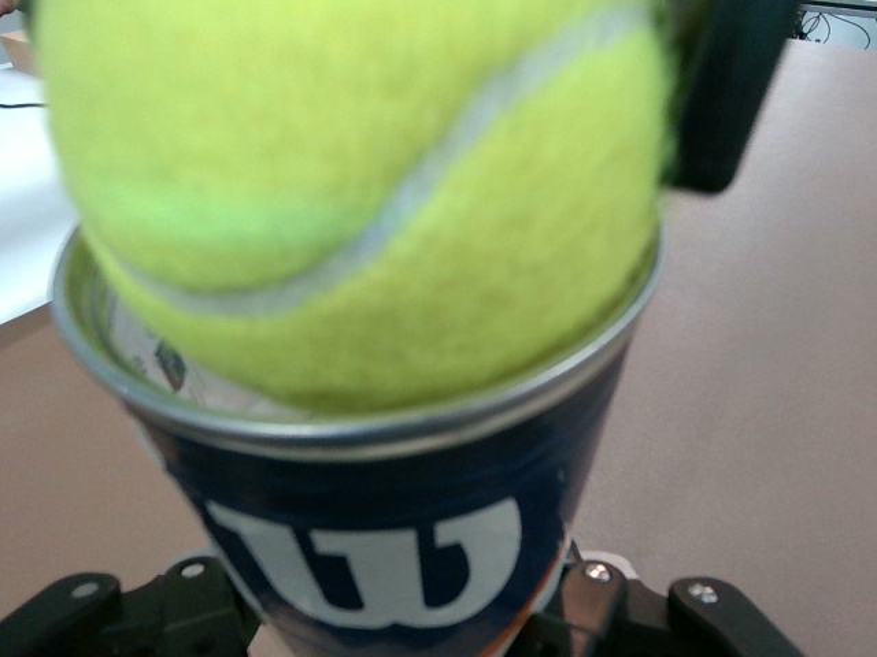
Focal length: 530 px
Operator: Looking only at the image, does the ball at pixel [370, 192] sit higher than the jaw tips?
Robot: Yes
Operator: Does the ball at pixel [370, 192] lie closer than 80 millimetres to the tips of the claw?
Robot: No
